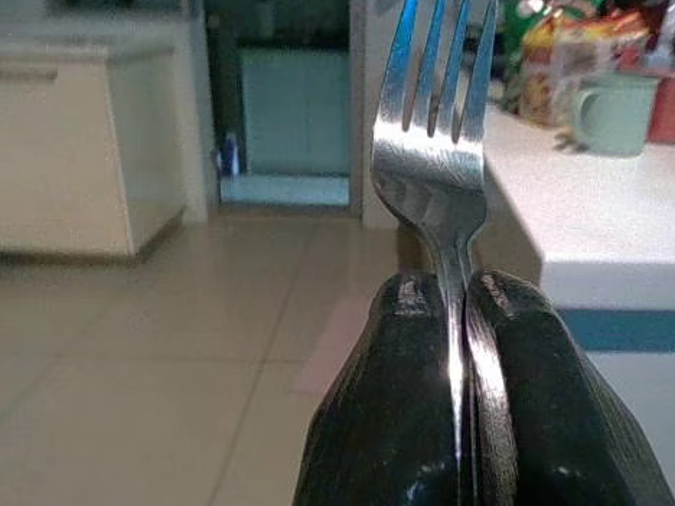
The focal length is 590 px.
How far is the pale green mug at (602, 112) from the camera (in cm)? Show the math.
Physical size ≈ 8.0 cm
Endpoints: (574, 108), (650, 119)
Apparent size = √((650 - 574)² + (119 - 108)²) = 77 px
Distance = focal length × physical size / apparent size = 590 × 8.0 / 77 = 61.3 cm
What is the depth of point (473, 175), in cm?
12.7
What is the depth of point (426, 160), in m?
0.126
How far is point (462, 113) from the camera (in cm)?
15.0
